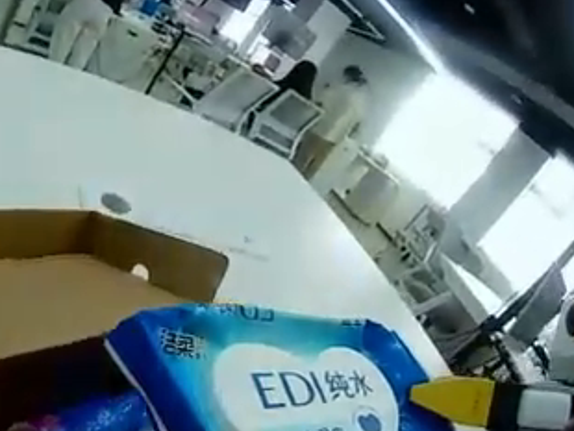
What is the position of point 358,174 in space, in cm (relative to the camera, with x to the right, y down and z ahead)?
(85.7, -49.4, 460.5)

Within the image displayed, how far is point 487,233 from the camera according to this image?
406.1 cm

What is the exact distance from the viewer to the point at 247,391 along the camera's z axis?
12.8 cm

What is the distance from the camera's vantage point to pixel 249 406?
0.123 metres

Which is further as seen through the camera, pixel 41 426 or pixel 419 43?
pixel 419 43

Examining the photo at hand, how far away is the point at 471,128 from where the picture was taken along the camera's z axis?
4388 millimetres

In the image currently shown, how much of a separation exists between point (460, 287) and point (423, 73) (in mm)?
3776

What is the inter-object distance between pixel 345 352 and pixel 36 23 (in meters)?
2.953

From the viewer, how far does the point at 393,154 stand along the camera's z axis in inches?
191.33

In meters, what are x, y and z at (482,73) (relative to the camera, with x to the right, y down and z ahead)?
(2.382, -1.749, 4.039)

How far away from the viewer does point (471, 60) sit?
12.982ft

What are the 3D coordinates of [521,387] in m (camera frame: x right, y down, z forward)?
(0.133, 0.084, 0.169)

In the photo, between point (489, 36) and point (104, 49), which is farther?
point (489, 36)

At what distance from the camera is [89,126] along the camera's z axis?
577 mm

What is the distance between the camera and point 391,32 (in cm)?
496.4

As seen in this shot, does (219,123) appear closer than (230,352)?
No

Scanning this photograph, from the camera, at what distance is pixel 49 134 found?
47.7cm

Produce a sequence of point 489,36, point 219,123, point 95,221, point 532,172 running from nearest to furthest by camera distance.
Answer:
point 95,221 < point 219,123 < point 489,36 < point 532,172

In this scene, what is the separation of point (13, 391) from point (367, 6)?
555.9 cm

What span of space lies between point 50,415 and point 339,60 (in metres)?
6.055

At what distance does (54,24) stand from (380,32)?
447.7 cm

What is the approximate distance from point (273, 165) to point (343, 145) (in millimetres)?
2685

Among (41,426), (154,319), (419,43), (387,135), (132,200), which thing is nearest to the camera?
(154,319)
